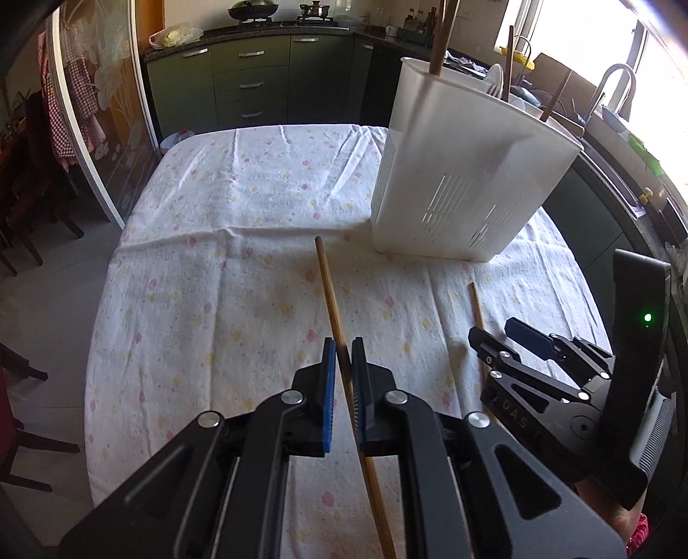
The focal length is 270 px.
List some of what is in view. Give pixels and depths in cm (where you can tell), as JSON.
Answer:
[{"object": "white floral cloth", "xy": [241, 267], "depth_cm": 21.1}, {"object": "sink", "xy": [613, 176]}, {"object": "wooden chopstick", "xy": [331, 297]}, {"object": "white slotted utensil holder", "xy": [465, 172], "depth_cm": 15.1}, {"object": "glass door", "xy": [95, 116]}]

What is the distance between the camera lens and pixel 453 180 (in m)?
0.158

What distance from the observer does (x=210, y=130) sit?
1394mm

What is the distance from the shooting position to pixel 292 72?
1.240 m

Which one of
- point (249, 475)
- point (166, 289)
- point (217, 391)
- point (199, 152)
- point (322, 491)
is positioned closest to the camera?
point (249, 475)

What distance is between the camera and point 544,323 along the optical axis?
0.714 ft

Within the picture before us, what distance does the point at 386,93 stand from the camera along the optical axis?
3.533 feet

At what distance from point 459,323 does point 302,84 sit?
1763mm

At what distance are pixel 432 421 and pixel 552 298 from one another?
0.280 metres

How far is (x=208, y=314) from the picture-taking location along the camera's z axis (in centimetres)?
18.4

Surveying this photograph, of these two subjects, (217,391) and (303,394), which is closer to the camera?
(303,394)

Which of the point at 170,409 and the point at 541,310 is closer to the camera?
the point at 170,409

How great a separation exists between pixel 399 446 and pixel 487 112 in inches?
6.43

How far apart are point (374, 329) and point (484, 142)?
152 millimetres

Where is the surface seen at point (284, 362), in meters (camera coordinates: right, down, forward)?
(-0.040, 0.056, 0.175)

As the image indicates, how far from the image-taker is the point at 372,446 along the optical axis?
6.5cm

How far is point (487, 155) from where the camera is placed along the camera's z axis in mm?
136

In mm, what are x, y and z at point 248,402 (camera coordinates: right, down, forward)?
(-62, 80, 156)
